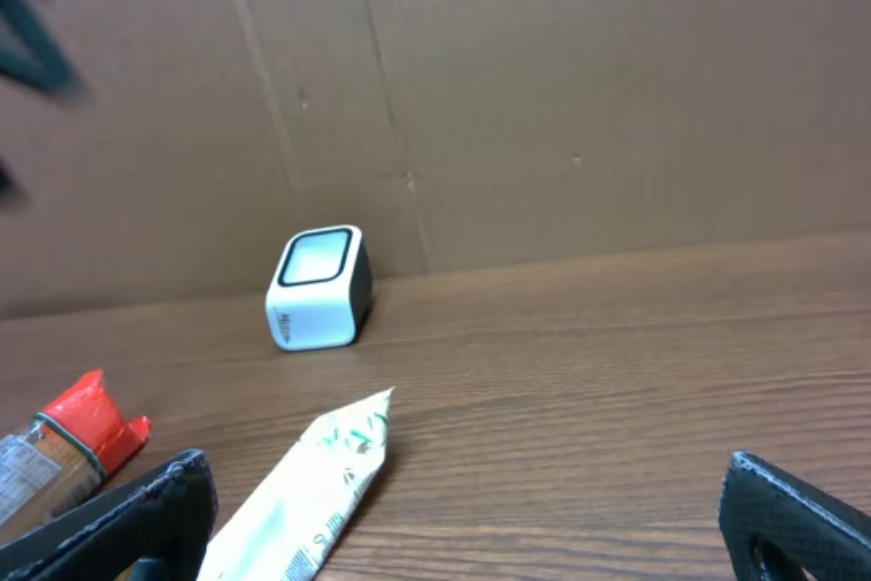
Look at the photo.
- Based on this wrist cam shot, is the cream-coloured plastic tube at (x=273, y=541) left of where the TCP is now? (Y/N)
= Y.
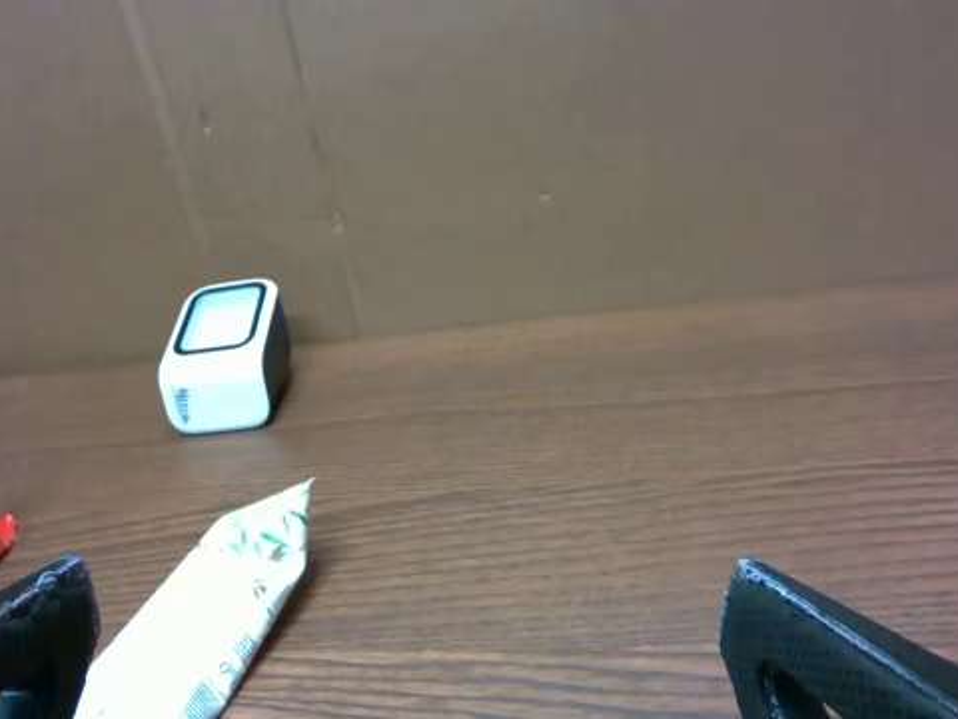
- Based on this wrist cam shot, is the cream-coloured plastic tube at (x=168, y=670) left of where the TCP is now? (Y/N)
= Y.
